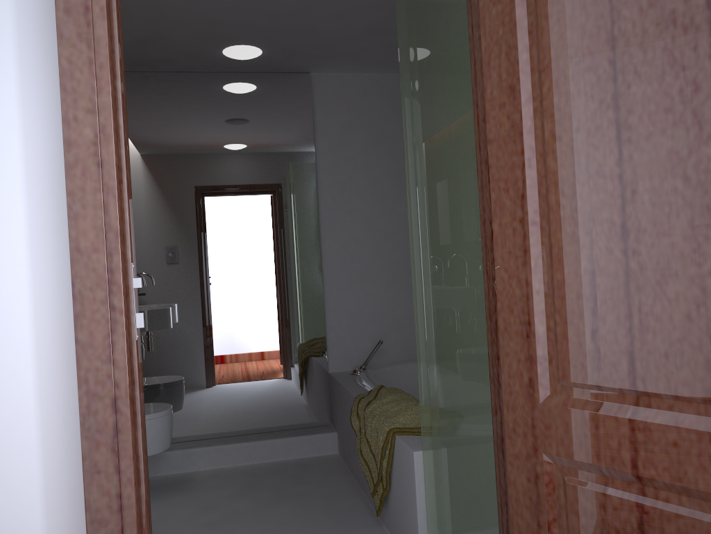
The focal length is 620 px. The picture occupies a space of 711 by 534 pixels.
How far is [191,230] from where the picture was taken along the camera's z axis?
366cm

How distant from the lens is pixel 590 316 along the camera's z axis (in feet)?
3.37

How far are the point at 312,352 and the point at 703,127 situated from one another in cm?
311

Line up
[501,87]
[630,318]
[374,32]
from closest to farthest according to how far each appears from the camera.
1. [630,318]
2. [501,87]
3. [374,32]

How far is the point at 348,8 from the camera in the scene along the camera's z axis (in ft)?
9.60

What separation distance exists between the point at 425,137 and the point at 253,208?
1.96m

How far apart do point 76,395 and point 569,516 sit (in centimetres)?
89

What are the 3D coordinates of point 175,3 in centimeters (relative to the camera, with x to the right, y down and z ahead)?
(-81, -118, 276)

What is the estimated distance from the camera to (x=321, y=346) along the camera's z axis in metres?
3.81

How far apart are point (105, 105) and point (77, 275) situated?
0.29 meters

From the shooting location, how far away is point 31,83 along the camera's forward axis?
107 cm

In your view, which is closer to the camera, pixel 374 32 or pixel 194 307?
pixel 374 32

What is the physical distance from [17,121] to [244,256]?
2669mm

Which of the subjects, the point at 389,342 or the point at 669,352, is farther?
the point at 389,342

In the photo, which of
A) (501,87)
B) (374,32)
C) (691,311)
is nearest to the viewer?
(691,311)

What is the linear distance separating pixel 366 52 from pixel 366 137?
55 cm

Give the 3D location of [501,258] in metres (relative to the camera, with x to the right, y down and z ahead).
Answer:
(0.28, -0.02, 1.17)

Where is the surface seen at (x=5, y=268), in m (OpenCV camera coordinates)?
(-0.60, 0.00, 1.05)

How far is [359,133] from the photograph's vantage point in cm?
390

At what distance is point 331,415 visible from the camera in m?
3.83

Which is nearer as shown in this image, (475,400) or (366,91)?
(475,400)

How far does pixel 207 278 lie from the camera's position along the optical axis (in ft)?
12.1

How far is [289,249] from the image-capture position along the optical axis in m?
3.78
